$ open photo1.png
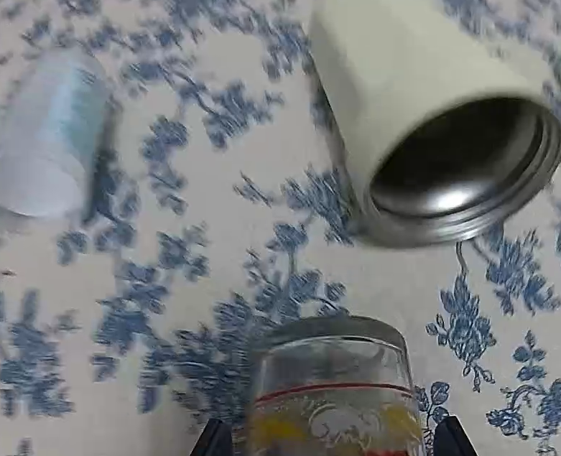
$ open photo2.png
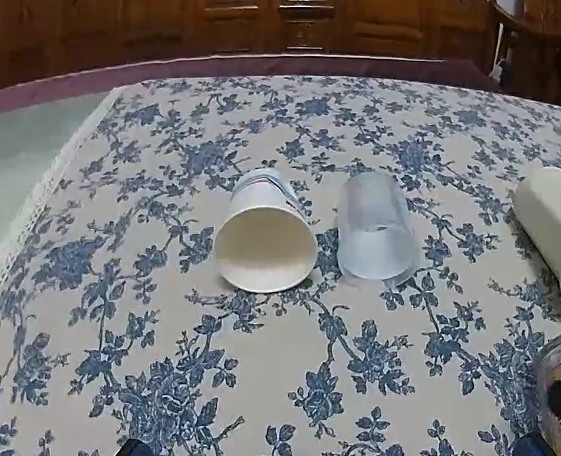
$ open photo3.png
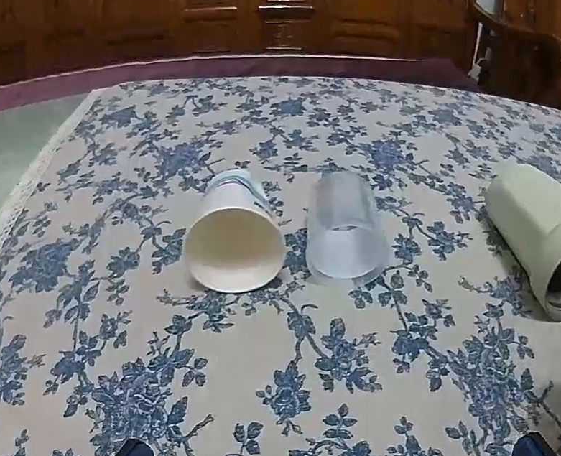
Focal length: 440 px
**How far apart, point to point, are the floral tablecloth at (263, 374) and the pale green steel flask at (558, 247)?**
Approximately 8.8 in.

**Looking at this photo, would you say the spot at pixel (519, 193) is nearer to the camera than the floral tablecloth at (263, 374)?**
No.

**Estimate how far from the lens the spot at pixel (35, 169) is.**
Approximately 19.1 in.

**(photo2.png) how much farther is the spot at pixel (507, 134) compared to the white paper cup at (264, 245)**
Approximately 10.7 in.

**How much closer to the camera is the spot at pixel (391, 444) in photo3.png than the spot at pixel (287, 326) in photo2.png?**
2.7 in.

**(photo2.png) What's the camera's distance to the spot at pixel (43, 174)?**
Approximately 19.0 in.

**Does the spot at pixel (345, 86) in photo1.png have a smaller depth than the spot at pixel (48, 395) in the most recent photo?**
Yes.

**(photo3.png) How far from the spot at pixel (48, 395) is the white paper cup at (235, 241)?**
Approximately 6.5 in.

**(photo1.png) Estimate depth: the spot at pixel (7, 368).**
Approximately 6.5 in.

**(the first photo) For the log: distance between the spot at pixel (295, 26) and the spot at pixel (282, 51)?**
Approximately 1.4 in.

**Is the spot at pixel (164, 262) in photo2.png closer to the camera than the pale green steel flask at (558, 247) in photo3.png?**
No.

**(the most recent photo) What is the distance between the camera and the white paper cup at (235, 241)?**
Approximately 11.9 in.

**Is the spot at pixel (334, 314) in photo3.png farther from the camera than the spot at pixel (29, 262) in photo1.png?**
Yes.

